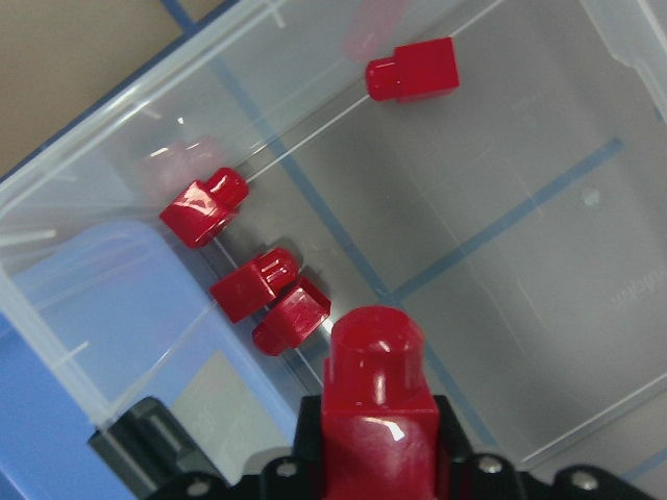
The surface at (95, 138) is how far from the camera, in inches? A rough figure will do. Depth: 8 in.
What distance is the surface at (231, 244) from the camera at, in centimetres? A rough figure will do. Approximately 36 cm.
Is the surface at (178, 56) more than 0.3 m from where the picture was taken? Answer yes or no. no
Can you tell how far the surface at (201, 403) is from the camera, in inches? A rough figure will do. Around 10 in.
